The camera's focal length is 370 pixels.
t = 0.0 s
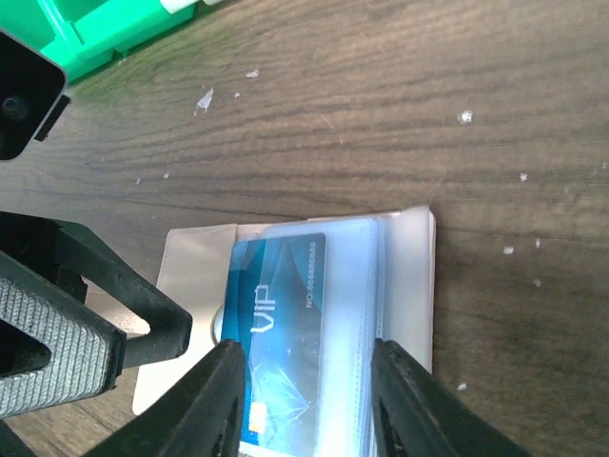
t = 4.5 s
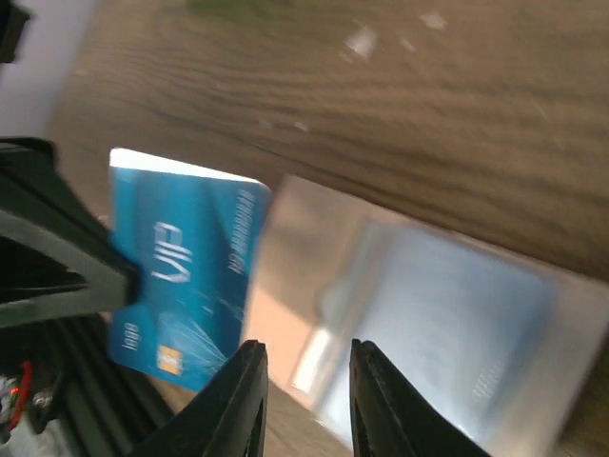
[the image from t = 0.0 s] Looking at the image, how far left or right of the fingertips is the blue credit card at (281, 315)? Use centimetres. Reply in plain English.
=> 1.1 cm to the left.
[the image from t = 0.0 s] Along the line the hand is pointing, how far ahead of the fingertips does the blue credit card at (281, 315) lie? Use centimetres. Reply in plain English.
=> Around 5.5 cm forward.
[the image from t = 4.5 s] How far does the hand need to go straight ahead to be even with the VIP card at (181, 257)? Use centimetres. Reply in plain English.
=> Something like 3.5 cm.
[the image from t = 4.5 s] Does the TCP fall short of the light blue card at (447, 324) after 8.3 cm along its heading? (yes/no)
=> No
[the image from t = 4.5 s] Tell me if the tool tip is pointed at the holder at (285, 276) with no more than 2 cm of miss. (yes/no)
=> No
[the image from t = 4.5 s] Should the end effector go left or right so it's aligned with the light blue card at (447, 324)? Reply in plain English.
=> Right.
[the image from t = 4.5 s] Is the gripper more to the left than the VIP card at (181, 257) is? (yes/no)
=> No
